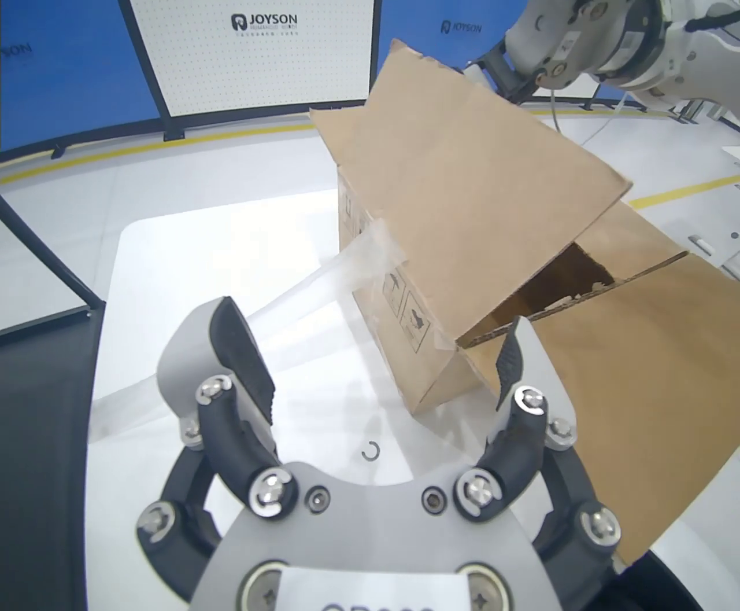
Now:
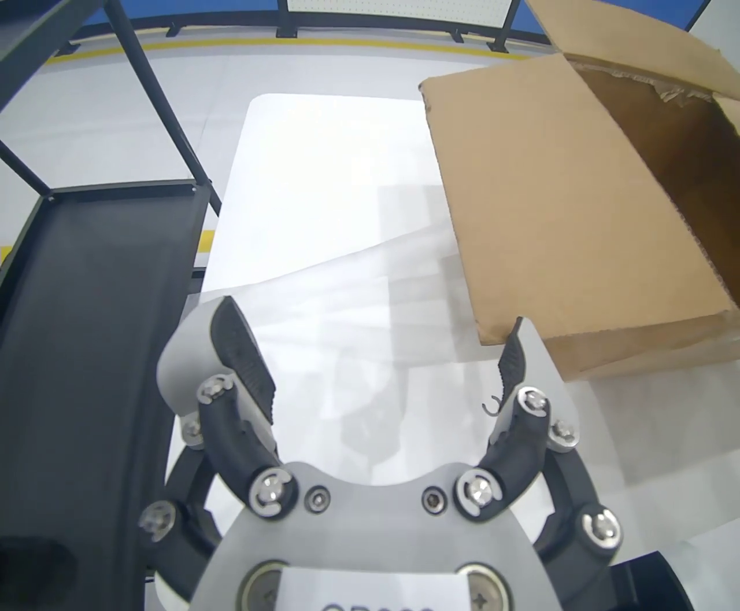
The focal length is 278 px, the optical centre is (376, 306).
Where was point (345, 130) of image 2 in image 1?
[213, 239]
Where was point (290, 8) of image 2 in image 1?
[172, 114]
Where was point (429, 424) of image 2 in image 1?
hidden
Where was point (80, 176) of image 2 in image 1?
out of view
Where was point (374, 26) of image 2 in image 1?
[256, 117]
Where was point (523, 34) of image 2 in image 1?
hidden
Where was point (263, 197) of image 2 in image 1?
[140, 321]
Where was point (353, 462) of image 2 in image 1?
hidden
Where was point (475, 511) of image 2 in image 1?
on the gripper
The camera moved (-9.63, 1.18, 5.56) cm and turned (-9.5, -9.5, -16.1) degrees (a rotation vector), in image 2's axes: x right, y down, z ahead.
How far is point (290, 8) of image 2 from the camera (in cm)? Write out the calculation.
Match in image 1: (172, 114)
Lens distortion: too large to triangulate
Depth ≈ 160.5 cm
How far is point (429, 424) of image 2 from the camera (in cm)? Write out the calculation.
Match in image 1: hidden, so can't triangulate
Depth ≈ 23.5 cm
